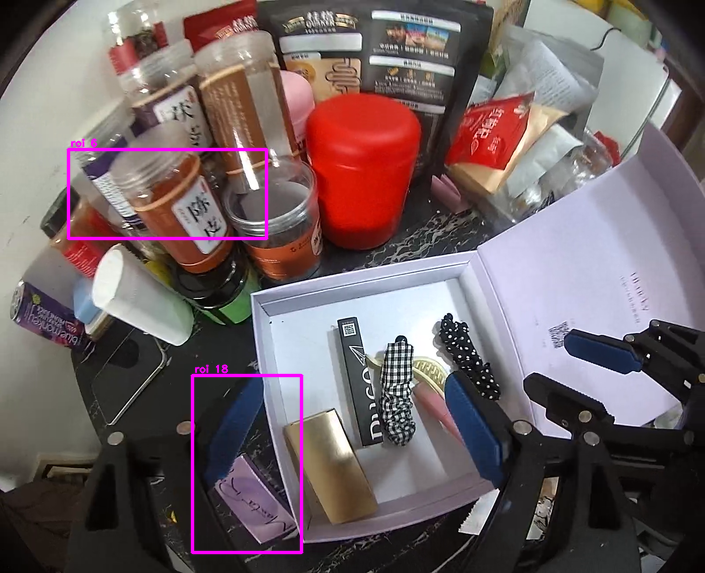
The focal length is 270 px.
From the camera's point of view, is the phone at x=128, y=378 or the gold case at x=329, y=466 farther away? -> the phone
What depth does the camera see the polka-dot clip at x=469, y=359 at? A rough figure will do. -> approximately 24 cm
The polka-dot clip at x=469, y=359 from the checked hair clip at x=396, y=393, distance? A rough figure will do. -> approximately 8 cm
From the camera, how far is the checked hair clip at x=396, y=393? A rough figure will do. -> approximately 21 cm
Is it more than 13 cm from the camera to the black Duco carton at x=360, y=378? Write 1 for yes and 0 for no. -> 1
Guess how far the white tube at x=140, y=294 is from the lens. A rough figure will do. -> approximately 18 cm
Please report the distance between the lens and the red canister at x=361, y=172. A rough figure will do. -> approximately 20 cm
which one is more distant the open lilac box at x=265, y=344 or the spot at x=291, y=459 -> the open lilac box at x=265, y=344
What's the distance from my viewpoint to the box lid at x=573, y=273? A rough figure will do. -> approximately 17 cm
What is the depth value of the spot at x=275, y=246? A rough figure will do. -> approximately 22 cm
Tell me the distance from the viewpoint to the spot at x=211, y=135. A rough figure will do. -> approximately 17 cm
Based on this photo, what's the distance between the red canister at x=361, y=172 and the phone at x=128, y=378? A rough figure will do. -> approximately 35 cm
